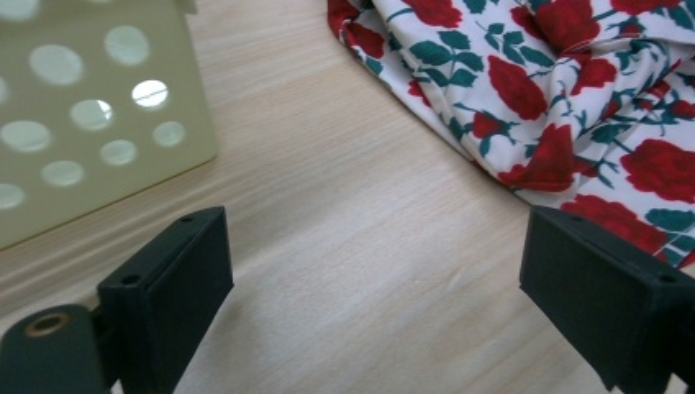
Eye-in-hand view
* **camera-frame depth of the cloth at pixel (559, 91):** 13.7 centimeters.
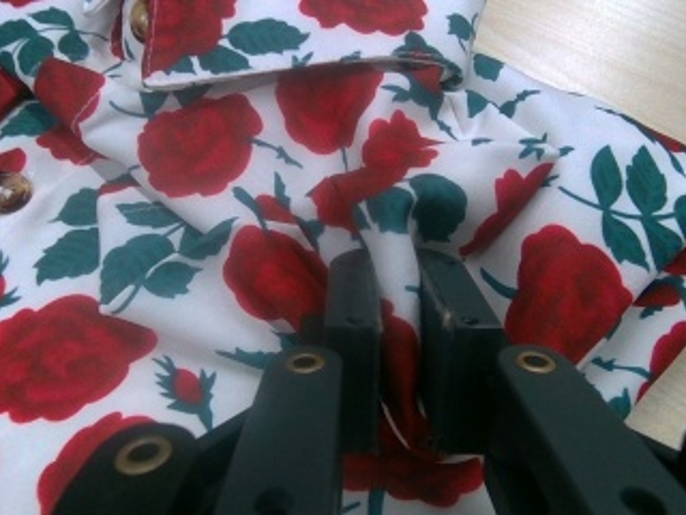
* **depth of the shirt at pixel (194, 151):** 11.2 centimeters.
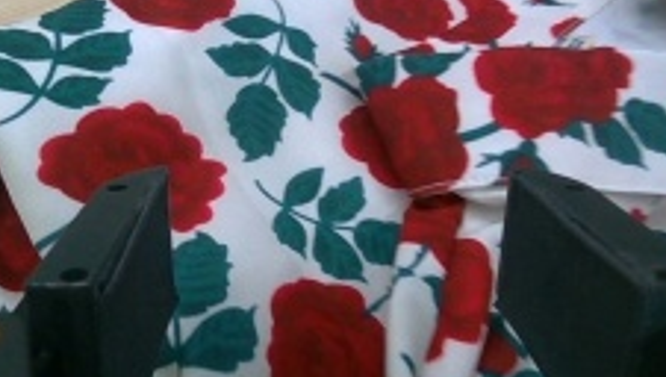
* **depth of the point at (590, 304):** 7.9 centimeters.
